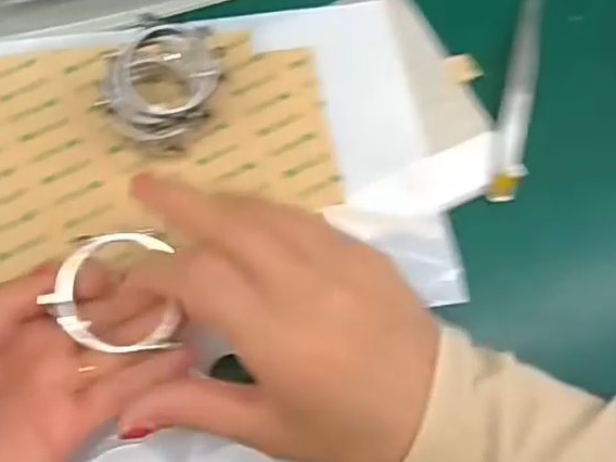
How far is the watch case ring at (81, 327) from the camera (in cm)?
26.7
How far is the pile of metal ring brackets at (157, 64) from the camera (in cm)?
33.3
